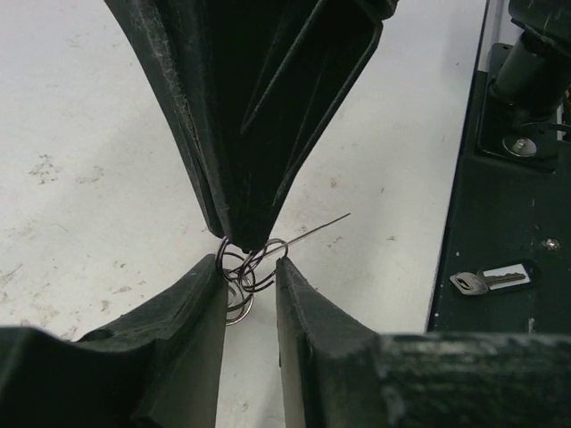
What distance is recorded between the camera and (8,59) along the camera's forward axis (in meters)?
0.44

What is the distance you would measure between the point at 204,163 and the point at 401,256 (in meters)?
0.23

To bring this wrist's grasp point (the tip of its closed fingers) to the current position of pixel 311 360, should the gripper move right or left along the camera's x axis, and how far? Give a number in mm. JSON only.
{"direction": "right", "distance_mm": 17}

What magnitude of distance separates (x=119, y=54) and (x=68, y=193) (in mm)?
213

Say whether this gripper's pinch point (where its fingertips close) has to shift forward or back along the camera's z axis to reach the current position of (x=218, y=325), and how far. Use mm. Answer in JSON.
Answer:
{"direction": "back", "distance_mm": 21}

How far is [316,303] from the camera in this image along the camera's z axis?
0.10 m

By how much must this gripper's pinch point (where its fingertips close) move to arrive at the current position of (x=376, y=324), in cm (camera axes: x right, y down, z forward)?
(7.7, 5.8, 12.5)

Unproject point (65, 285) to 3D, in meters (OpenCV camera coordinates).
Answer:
(-0.164, 0.053, 0.276)

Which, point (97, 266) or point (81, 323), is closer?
point (81, 323)

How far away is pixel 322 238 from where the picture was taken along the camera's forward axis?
0.31 metres

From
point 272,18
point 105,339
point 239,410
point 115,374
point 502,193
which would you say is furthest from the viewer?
point 502,193

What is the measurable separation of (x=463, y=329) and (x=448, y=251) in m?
0.06

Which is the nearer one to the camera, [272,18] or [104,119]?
[272,18]

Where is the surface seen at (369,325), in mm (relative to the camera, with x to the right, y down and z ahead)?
(58, 78, 272)

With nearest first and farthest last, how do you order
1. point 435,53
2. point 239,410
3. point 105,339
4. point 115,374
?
point 115,374 < point 105,339 < point 239,410 < point 435,53

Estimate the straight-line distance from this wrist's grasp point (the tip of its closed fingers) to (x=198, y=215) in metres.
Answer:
0.18

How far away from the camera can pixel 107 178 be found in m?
0.34

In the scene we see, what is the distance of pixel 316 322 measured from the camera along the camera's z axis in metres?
0.08

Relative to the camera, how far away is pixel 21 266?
283mm

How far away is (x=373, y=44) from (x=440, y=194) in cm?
25.5

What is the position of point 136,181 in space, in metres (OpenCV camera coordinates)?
(-0.134, -0.029, 0.338)

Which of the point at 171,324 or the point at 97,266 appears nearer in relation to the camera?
the point at 171,324

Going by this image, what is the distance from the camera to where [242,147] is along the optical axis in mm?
107

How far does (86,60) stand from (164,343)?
0.48m

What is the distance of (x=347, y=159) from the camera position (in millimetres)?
366

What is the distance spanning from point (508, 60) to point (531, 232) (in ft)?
0.59

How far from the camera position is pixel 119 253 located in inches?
11.58
